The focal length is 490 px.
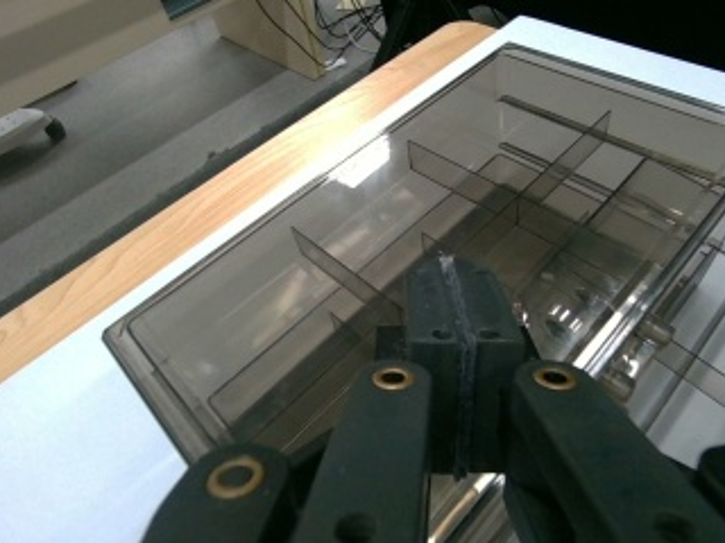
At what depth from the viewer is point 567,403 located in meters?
0.064

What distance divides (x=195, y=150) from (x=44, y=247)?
46.8 centimetres

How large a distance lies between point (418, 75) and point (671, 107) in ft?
0.965

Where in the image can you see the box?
(481, 204)

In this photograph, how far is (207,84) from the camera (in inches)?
66.46

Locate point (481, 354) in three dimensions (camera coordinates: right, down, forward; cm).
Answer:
(2.0, 1.4, 7.9)

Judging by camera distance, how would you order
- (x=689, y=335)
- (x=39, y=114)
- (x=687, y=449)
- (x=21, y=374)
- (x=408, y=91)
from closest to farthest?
1. (x=687, y=449)
2. (x=689, y=335)
3. (x=21, y=374)
4. (x=408, y=91)
5. (x=39, y=114)

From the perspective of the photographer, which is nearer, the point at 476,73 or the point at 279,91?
the point at 476,73

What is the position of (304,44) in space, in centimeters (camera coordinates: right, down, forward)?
(-17.7, -71.1, 154.4)

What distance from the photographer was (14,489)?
0.255 m

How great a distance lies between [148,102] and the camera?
1.668 metres

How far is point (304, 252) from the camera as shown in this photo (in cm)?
22.0

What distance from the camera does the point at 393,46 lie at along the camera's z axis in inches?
51.71

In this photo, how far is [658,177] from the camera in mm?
221

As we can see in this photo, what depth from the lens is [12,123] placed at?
150.3cm

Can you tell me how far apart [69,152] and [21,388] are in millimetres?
1510

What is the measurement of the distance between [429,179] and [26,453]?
0.253 m

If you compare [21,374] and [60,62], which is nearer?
[21,374]
